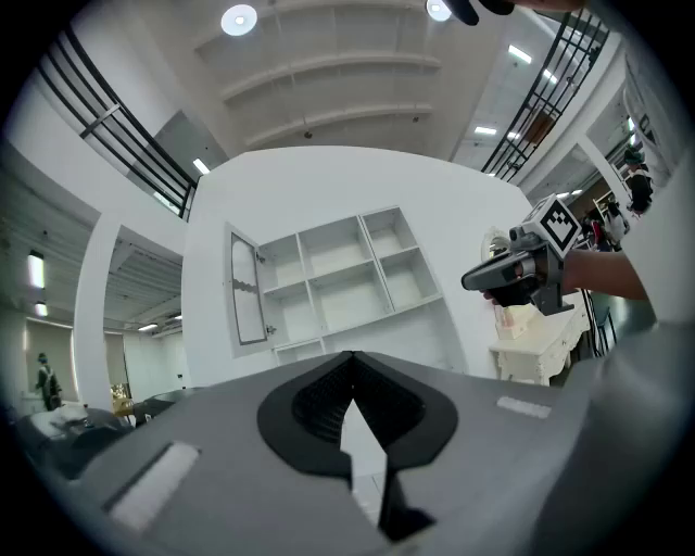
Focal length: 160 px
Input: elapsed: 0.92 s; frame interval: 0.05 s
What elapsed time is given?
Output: 0.92 s
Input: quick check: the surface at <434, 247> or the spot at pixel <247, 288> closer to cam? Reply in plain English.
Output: Closer: the spot at pixel <247, 288>
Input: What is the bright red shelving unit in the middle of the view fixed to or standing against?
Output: The shelving unit is white, not red; it's against a white wall.
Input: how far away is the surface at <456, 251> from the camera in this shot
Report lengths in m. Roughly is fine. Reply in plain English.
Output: I'd say 1.2 m.
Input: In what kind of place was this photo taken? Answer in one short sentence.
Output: It is a large indoor space with white walls, a high ceiling and railings above.
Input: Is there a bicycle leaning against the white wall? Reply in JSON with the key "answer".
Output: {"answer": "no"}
